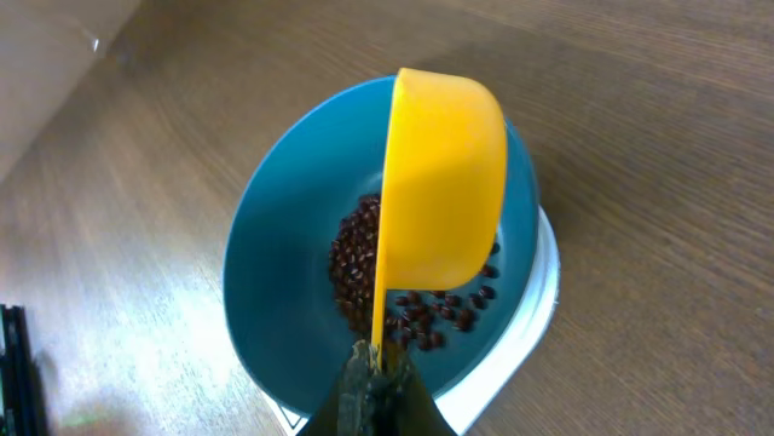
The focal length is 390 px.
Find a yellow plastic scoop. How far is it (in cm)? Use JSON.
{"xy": [448, 141], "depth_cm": 8.5}
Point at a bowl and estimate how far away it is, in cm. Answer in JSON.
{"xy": [318, 170], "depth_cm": 25.2}
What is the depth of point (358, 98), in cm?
22.0
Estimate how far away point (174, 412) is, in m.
0.334
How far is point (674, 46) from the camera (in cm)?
25.0
